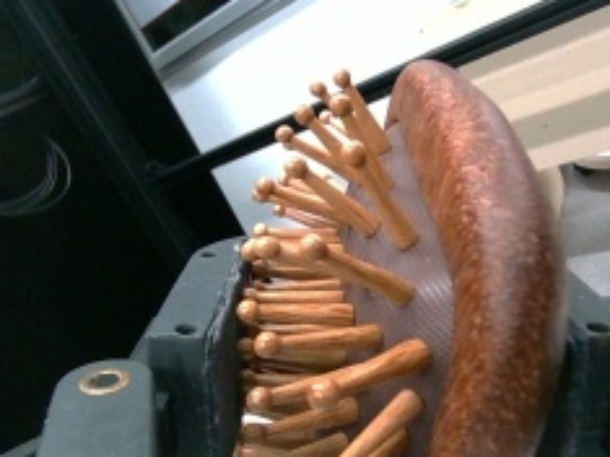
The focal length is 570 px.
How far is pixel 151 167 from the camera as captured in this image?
1427 mm

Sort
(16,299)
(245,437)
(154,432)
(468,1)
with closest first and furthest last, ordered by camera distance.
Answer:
(154,432), (245,437), (468,1), (16,299)

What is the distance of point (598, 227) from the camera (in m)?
1.554

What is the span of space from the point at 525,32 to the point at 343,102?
875 mm

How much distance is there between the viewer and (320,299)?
98mm

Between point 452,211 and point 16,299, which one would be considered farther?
point 16,299

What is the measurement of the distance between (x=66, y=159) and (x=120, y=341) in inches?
18.71

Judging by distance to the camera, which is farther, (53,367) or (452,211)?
(53,367)

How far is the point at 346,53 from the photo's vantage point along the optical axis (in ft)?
4.300

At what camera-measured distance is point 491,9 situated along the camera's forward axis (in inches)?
43.12

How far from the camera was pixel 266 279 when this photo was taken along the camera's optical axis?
10.6 centimetres

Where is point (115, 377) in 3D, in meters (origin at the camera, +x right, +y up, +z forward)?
(-0.025, -0.020, 0.075)

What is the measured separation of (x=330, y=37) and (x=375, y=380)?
1315mm

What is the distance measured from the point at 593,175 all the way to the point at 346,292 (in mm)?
1961

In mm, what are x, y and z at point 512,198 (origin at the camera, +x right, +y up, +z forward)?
(27, 4, 72)

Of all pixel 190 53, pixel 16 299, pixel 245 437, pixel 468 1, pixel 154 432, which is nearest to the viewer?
pixel 154 432

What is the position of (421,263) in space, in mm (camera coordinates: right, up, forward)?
(18, -5, 84)

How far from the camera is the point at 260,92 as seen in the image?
57.85 inches

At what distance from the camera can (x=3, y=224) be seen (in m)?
1.305

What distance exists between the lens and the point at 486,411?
0.213 feet

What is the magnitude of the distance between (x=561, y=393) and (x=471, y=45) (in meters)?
0.907

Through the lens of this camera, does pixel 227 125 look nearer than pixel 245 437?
No

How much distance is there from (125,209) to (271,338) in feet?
4.834
